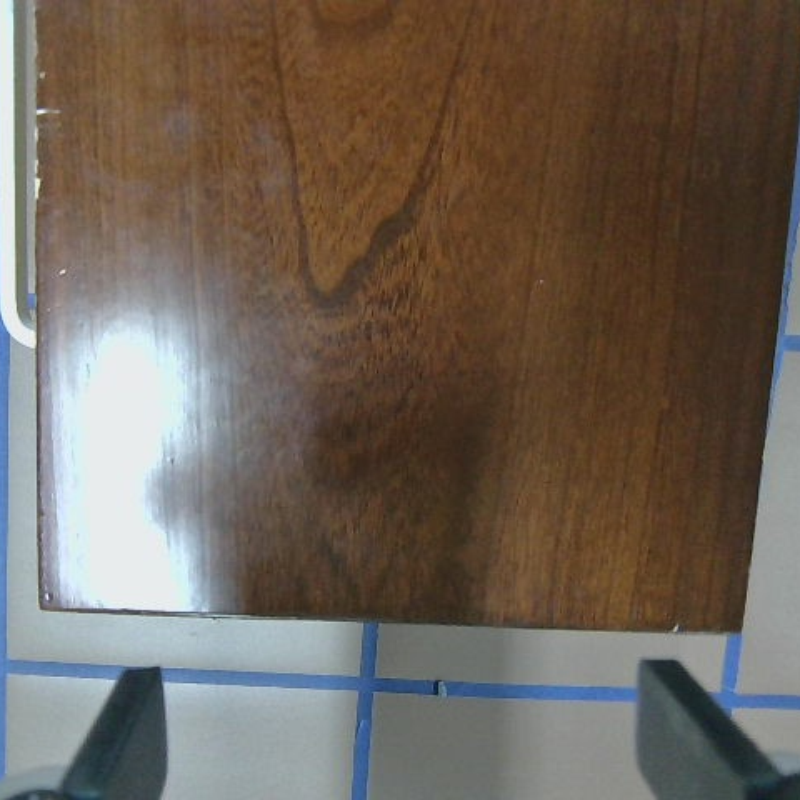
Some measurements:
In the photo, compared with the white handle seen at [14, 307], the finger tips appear lower.
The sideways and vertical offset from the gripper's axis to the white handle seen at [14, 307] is 14.7cm left and 7.8cm up.
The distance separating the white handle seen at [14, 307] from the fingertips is 23.7cm.
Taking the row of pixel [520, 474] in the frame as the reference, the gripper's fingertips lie below it.
